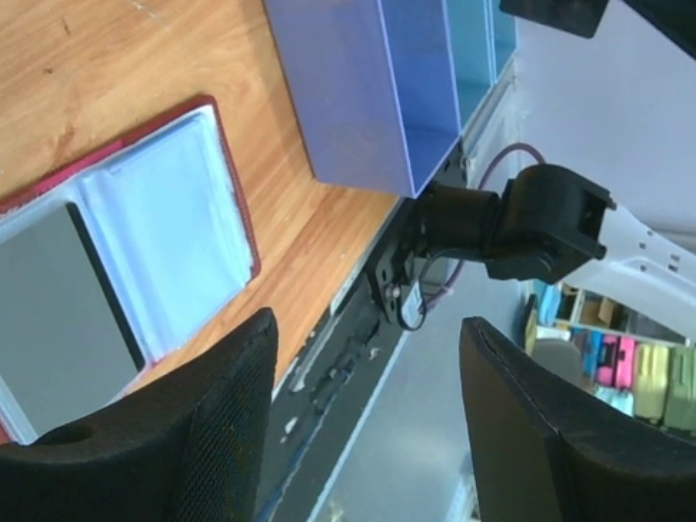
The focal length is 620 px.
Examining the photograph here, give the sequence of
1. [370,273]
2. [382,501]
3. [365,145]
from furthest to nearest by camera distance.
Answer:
[382,501] > [370,273] > [365,145]

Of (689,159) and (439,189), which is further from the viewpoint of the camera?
(689,159)

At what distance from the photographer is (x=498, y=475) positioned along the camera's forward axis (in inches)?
3.98

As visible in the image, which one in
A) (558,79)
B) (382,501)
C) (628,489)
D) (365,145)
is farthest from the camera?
(558,79)

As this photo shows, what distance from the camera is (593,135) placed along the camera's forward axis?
759 mm

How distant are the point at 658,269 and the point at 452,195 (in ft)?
0.561

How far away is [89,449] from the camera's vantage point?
6.4 centimetres

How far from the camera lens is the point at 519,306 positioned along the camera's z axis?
96.4cm

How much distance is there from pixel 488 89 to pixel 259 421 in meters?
0.380

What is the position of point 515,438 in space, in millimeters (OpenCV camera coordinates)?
(24, 26, 89)

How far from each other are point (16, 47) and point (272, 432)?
26.9 cm

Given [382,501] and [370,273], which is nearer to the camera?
[370,273]

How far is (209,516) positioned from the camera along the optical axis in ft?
0.281

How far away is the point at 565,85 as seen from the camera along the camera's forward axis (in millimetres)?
733

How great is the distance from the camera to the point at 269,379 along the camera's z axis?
12.9cm

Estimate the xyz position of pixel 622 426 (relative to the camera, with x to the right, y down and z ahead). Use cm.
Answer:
(3.6, 2.2, 7.9)

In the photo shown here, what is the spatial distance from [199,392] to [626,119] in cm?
75.1

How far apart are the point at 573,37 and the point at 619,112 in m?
0.107

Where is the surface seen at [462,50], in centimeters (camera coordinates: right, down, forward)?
(8.3, -15.3, 44.0)

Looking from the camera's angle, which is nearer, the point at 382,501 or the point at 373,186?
the point at 373,186

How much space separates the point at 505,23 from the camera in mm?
465

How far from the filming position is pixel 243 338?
0.120 m

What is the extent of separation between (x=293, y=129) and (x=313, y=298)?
0.115 metres
